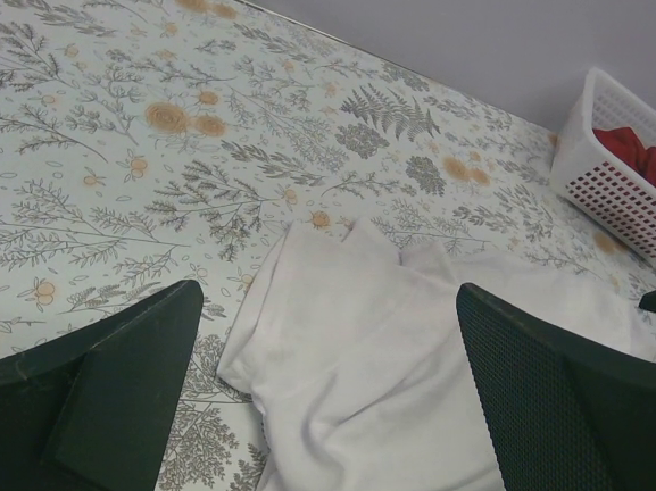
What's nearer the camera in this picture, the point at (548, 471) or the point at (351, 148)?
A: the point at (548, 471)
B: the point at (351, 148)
A
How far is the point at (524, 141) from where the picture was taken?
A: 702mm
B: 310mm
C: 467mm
A
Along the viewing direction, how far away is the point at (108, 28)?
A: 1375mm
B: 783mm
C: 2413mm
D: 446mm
D
